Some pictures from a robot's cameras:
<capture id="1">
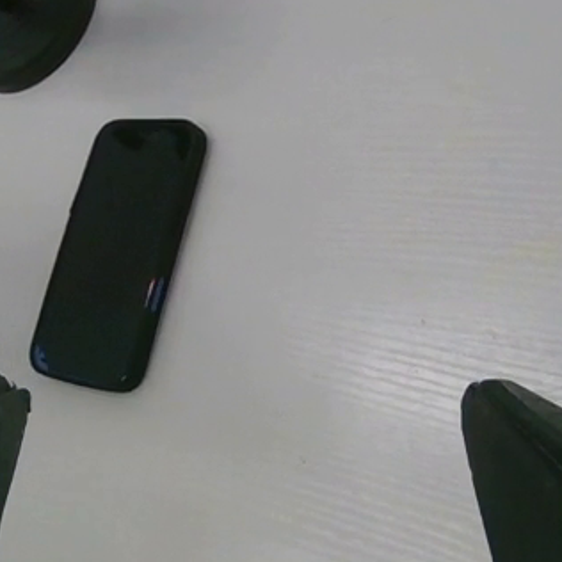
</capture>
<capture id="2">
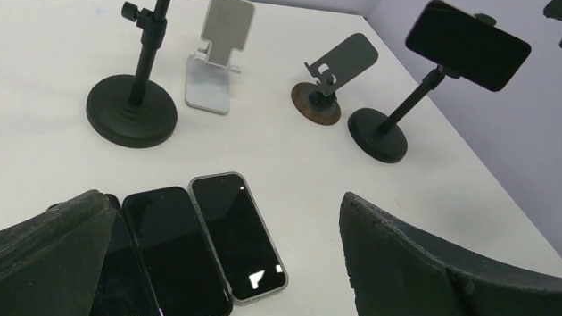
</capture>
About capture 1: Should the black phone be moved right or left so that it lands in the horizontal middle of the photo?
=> right
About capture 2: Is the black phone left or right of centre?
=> right
